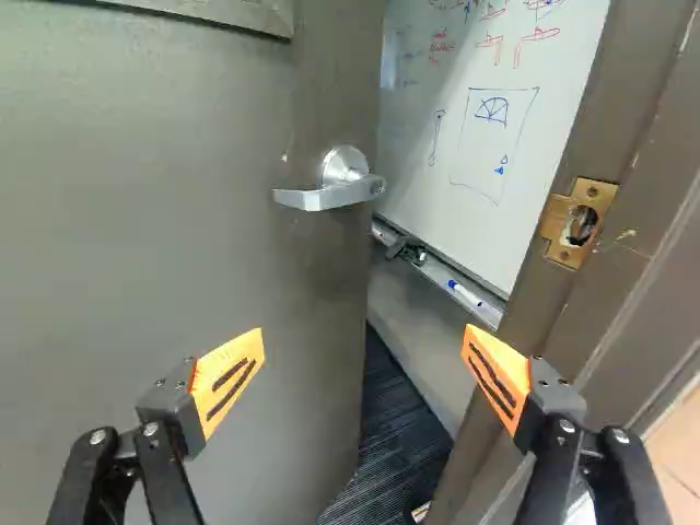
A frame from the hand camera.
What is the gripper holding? Nothing.
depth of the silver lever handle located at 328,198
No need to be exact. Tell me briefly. Around 12 inches.
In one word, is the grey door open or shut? Open
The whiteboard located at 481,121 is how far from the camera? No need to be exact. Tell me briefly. 24 inches or so.
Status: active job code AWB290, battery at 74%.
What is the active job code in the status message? The active job code is AWB290.
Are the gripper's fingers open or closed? They are open.
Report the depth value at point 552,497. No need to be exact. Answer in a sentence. Its depth is about 3 inches.
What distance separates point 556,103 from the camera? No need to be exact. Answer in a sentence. Point 556,103 sits about 18 inches away.
